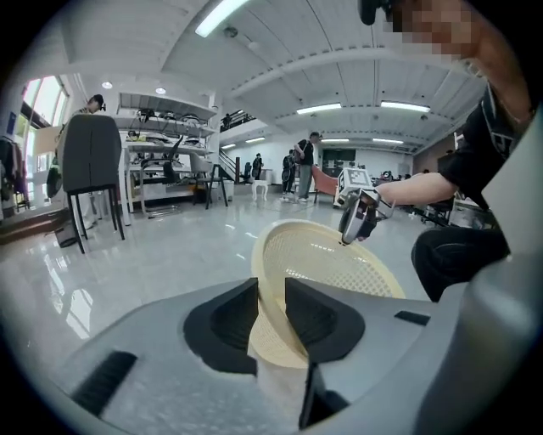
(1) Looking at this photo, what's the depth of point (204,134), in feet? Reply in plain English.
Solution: 7.4 feet or so.
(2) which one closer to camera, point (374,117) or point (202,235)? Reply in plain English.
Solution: Point (202,235) is in front.
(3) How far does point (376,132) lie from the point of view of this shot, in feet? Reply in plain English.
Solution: The camera is 12.4 feet from point (376,132).
